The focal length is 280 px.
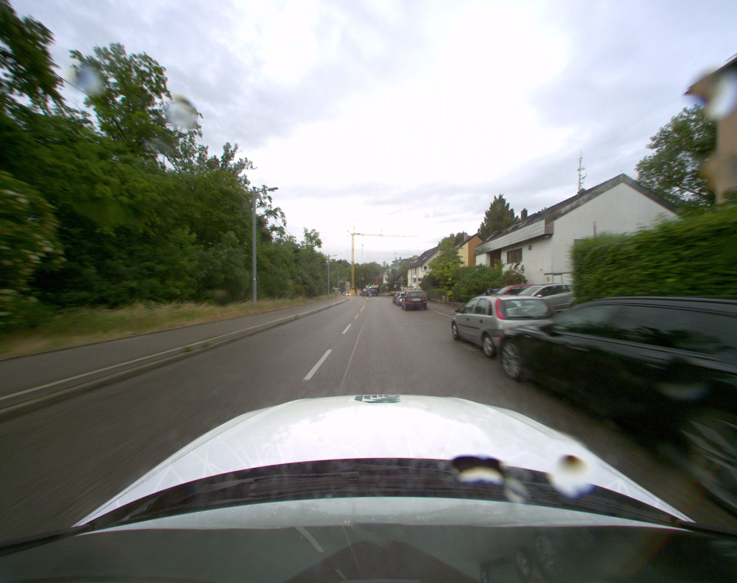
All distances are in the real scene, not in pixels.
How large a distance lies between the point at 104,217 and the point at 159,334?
275 inches

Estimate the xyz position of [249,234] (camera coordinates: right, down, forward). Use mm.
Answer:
(-10011, -4396, 22294)

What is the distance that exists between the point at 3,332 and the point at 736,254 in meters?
16.2

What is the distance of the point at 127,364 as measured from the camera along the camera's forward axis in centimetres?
573

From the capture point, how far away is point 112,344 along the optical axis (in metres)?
7.78

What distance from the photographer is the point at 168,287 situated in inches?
601

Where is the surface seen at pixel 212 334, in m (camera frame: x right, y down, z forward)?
(-5.68, 1.55, 9.73)

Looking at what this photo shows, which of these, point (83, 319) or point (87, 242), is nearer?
point (83, 319)

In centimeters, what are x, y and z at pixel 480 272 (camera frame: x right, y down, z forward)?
(911, -145, 2362)

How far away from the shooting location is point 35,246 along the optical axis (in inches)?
284

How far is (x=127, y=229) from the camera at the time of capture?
44.4ft

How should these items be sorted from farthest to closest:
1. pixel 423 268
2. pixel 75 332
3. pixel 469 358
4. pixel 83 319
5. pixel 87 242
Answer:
pixel 423 268
pixel 87 242
pixel 83 319
pixel 75 332
pixel 469 358

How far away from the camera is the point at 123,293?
44.1ft

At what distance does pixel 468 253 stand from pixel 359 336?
4452 centimetres

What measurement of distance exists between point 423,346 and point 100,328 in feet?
36.5

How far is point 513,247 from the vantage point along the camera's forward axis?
2544cm

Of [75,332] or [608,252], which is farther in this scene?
[75,332]

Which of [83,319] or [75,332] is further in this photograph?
[83,319]

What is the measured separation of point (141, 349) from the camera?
722cm

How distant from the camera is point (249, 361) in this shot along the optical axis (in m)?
6.26

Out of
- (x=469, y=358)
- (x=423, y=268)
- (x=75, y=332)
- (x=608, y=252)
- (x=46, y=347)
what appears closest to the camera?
(x=469, y=358)

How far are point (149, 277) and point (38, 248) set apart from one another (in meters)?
7.95

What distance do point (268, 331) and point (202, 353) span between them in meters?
4.08
